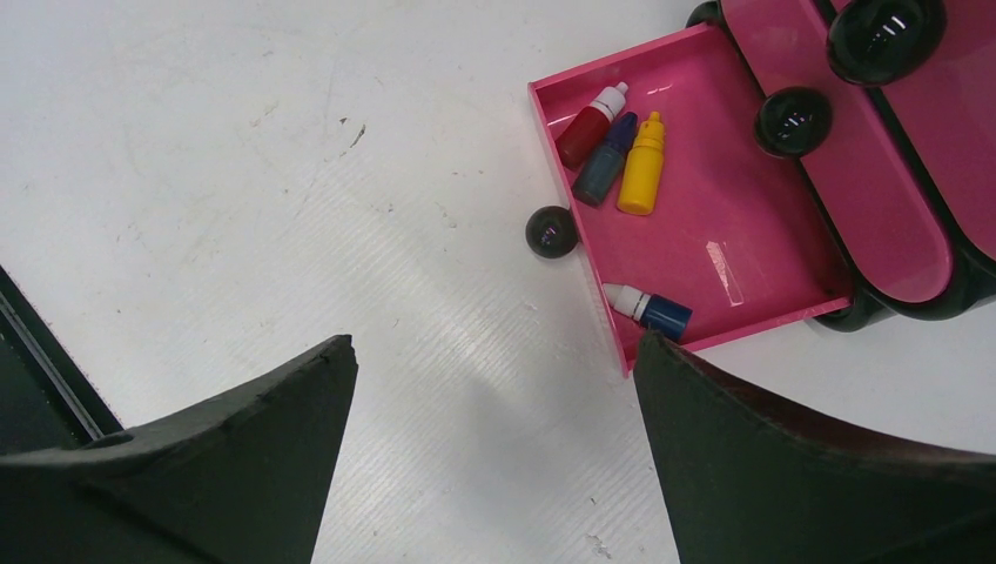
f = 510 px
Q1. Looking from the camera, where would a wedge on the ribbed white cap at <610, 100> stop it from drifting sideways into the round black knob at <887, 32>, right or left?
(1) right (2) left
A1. (1) right

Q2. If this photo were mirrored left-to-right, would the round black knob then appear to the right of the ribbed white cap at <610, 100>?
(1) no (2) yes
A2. (1) no

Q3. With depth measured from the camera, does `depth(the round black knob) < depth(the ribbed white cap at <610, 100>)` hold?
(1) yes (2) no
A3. (1) yes

